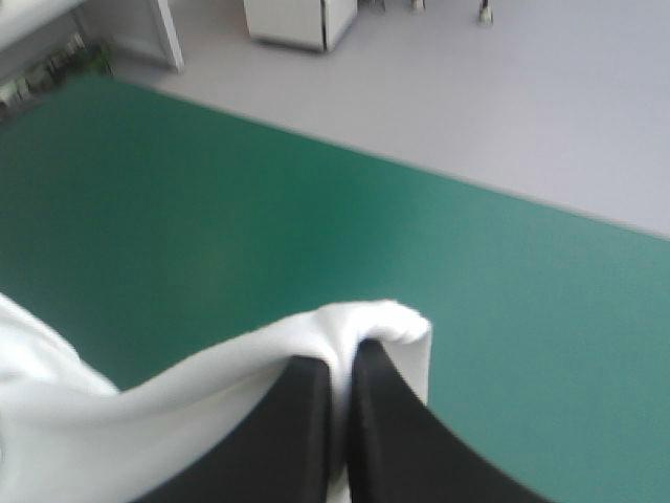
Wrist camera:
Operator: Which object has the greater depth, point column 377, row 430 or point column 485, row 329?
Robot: point column 485, row 329
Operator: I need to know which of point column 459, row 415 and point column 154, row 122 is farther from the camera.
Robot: point column 154, row 122
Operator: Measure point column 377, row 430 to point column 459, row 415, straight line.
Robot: 500 mm
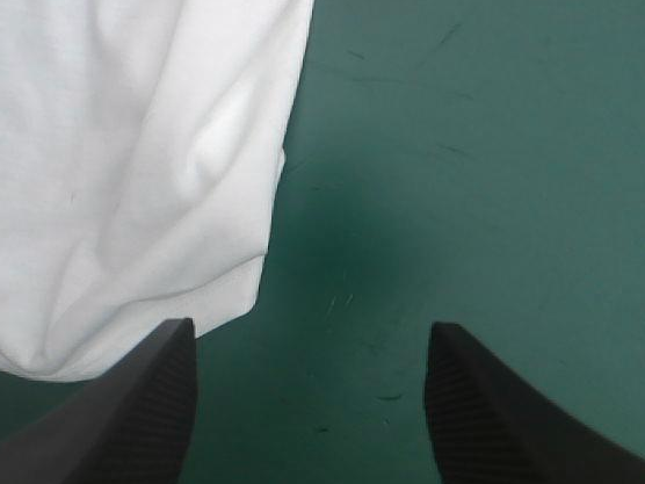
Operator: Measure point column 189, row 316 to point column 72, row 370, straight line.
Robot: 48 mm
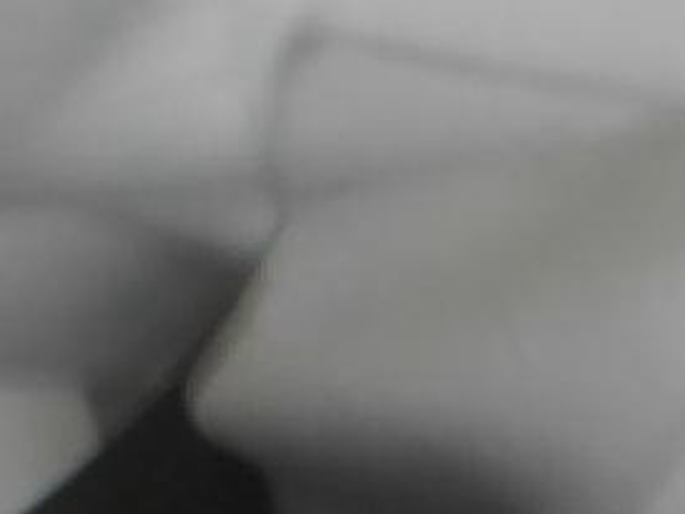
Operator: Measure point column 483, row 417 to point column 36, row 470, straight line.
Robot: 64 mm
